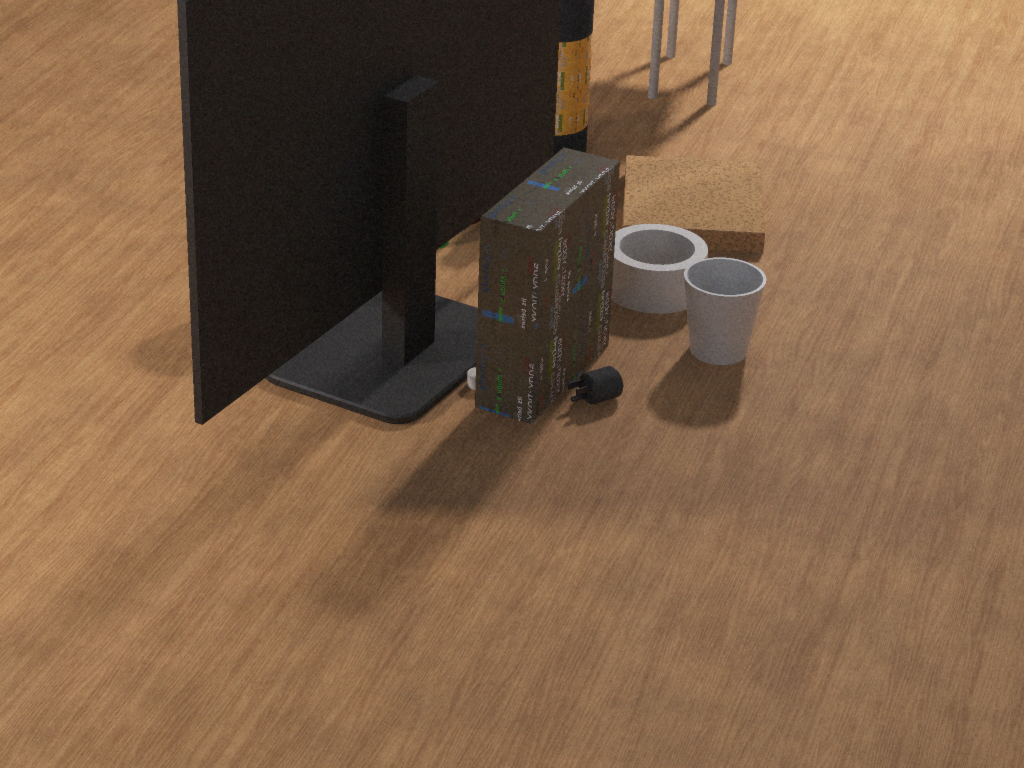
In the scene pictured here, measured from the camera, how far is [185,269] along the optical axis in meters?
2.371

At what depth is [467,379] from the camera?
2191mm

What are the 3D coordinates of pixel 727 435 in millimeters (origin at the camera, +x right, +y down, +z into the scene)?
(196, 47, 2133)

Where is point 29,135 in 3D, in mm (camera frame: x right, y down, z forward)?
(-542, -279, 2630)

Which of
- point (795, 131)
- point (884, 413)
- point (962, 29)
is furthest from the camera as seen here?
point (962, 29)

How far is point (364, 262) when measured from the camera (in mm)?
2131

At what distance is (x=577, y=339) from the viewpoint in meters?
2.187

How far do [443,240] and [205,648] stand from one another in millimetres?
572

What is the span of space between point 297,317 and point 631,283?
15.99 inches

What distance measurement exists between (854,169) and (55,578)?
3.664ft

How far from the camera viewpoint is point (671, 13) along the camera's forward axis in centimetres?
285.4

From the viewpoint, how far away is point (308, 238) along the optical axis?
2031mm

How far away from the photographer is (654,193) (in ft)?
8.212

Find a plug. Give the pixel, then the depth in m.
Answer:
(598, 385), 2.155 m

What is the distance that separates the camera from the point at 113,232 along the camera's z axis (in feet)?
7.989

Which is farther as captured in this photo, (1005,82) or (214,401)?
(1005,82)

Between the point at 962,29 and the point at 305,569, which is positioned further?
the point at 962,29

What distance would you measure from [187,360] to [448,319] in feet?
0.843
